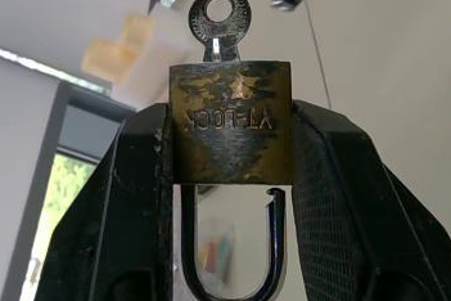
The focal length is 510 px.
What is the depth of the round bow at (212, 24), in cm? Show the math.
Physical span: about 1.3 cm
Endpoints: (188, 24), (249, 24)
Span in the image = 249 - 188 = 61 px
Depth = focal length * physical span / span in the image = 510 * 1.3 / 61 = 10.9 cm
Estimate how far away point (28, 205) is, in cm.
79.5
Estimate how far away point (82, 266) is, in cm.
6.1
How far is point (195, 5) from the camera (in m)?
0.11
